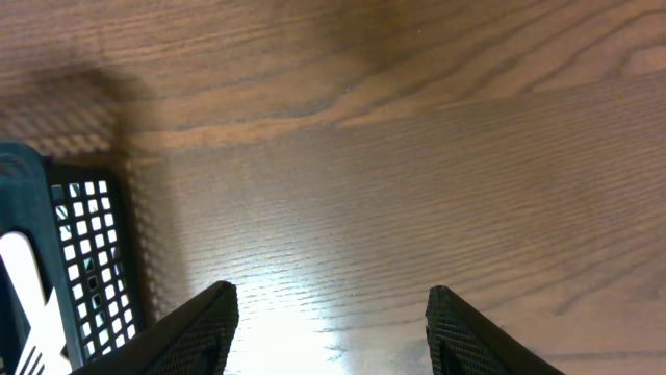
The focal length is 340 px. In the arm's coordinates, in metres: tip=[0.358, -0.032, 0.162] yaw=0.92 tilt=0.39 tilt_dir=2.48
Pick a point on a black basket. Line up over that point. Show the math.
Black basket: at (60, 199)
Spot straight below the gripper: (330, 221)
Error right in the image ≈ -0.161 m
Error up in the image ≈ 0.021 m
Image right, in the arm's axes = (cos(yaw), sin(yaw)) = (cos(0.92), sin(0.92)) = (0.606, 0.796)
Image up, in the arm's axes = (-sin(yaw), cos(yaw)) = (-0.796, 0.606)
Move = error right * image right + error up * image up = -0.161 * (0.606, 0.796) + 0.021 * (-0.796, 0.606) = (-0.114, -0.115) m
Goal = tip + move = (0.358, -0.032) + (-0.114, -0.115) = (0.244, -0.147) m
Length of the move = sqrt((-0.114)^2 + (-0.115)^2) = 0.162 m
Lined up already (within 0.02 m)? 0.162 >= 0.02, so no
